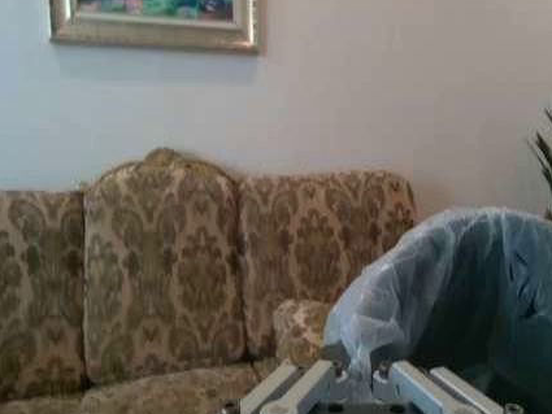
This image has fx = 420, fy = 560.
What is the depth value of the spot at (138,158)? about 1838 millimeters
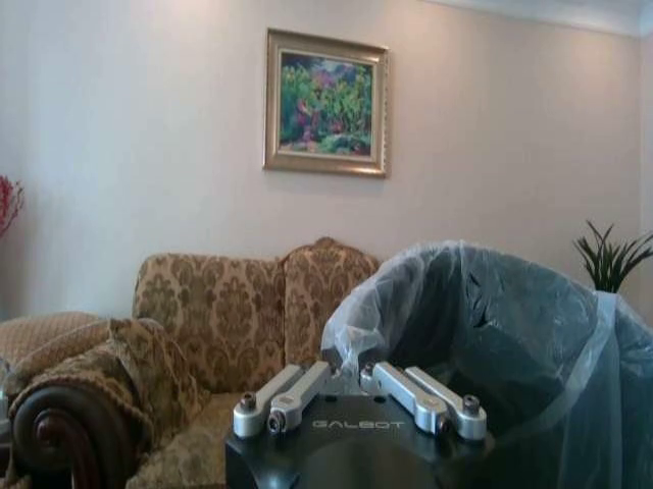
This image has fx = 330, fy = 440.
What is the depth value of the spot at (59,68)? about 1851 millimeters
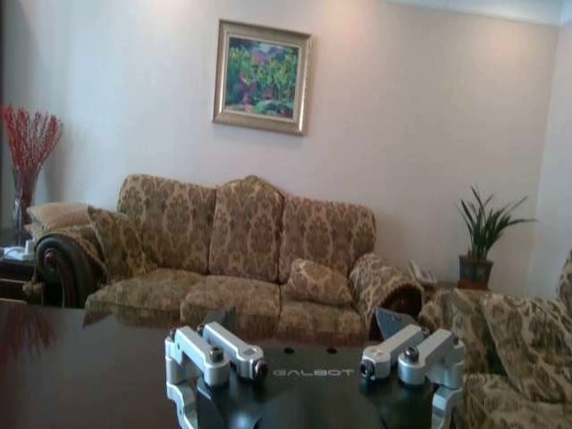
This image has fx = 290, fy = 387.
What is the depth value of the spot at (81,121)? about 2499 millimeters
